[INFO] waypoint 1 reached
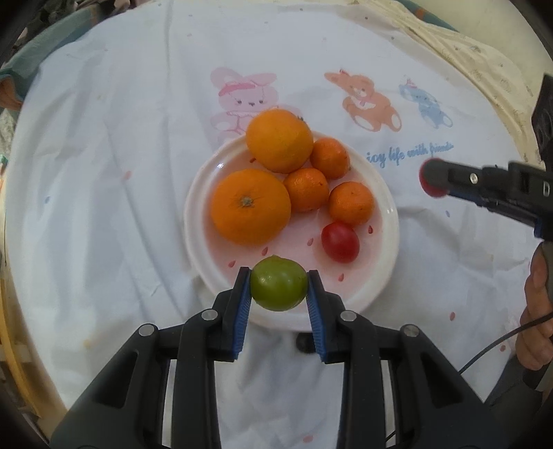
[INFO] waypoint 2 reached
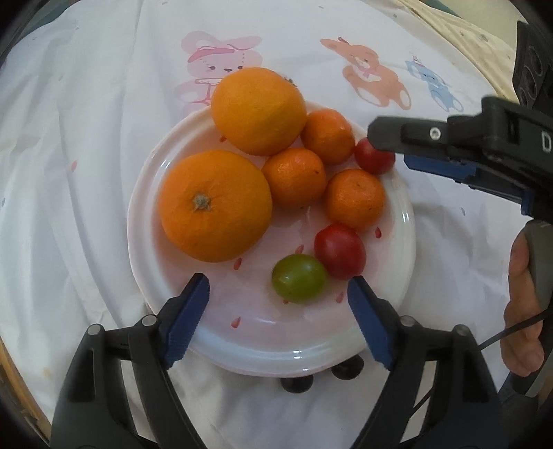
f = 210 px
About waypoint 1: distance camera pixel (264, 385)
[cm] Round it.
14cm
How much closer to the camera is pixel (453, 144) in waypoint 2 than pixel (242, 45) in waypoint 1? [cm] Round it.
20cm
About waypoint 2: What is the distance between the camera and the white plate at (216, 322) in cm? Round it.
11cm
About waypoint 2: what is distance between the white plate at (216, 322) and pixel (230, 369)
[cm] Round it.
3cm
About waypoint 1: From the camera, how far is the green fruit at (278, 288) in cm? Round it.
10cm
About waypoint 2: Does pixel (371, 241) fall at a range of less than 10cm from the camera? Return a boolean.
false
